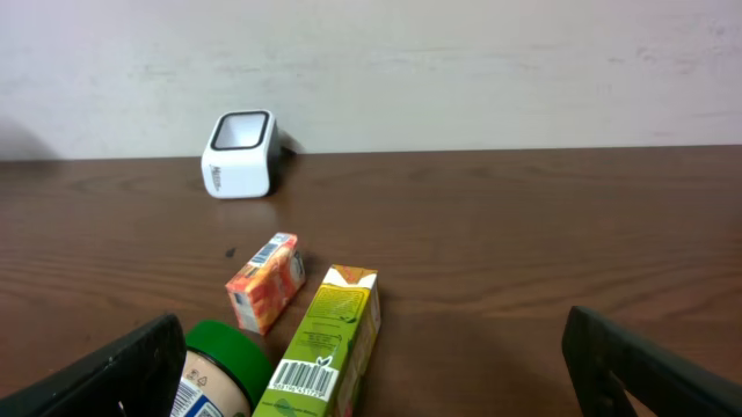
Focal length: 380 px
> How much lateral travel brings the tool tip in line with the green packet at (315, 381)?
About 2.8 centimeters to the left.
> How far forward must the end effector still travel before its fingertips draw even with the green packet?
Looks like 7.3 centimeters.
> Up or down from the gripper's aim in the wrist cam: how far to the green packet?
Roughly 9.9 centimeters down.
